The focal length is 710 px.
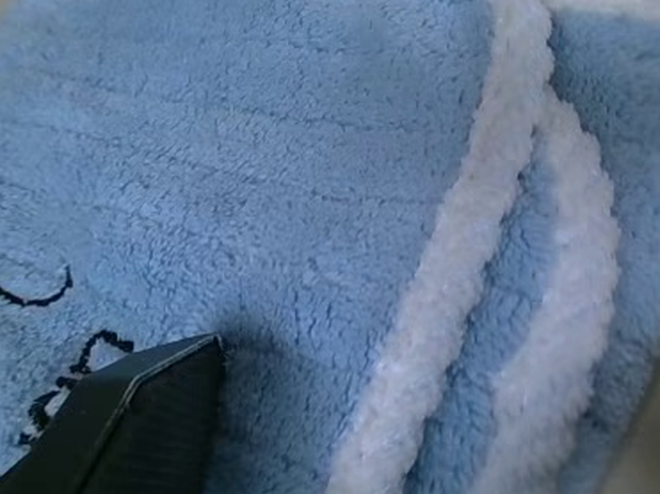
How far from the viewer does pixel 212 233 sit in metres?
0.113

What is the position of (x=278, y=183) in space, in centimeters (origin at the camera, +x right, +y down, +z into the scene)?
(-0.8, -1.0, 11.2)

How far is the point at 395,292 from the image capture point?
0.304 ft

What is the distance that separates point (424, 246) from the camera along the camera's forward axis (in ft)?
0.309

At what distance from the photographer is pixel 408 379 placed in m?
0.087

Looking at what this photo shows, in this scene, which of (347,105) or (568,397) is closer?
(568,397)

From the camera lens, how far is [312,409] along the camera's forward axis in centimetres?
9.0

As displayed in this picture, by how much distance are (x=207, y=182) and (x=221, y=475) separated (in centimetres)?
4.9

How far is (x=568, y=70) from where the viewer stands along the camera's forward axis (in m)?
0.102

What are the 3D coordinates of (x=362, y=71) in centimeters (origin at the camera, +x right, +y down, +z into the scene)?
(0.5, -2.8, 11.6)

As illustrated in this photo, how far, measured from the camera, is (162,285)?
11.3 centimetres

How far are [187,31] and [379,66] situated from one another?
0.140 ft

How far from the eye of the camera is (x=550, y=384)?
0.084 meters

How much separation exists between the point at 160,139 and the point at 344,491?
0.236ft

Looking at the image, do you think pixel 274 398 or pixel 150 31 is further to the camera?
pixel 150 31

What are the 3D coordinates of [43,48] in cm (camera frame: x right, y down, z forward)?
(-5.7, -4.0, 15.1)

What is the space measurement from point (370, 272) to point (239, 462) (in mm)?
31

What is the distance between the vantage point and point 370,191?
0.104 m

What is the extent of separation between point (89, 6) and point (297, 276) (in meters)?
0.085

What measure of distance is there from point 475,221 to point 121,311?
0.190ft
